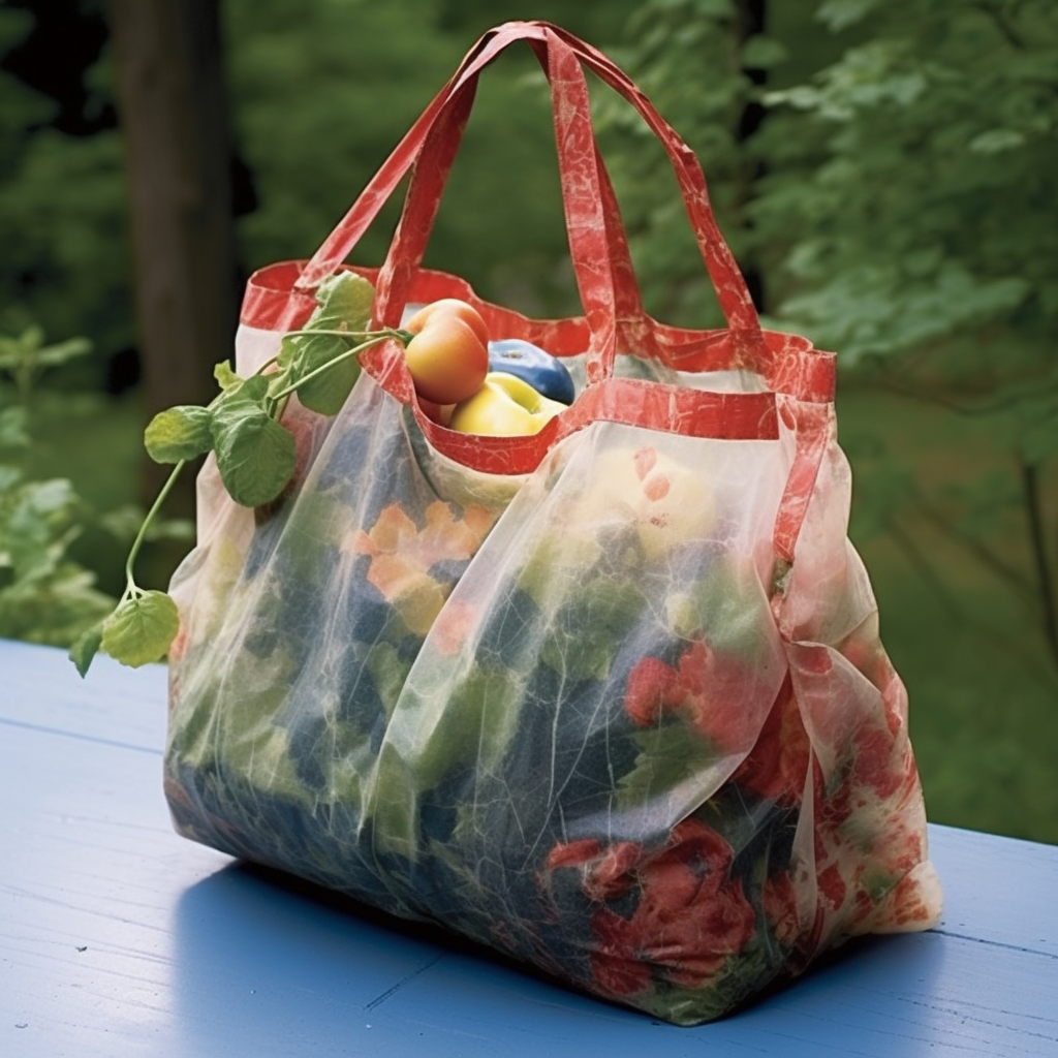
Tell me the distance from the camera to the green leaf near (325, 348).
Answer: 1.46 m.
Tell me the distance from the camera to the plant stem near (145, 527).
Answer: 1.43 m.
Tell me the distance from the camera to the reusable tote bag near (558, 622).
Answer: 1.35 m.
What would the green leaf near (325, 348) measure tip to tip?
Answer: 0.08 m.
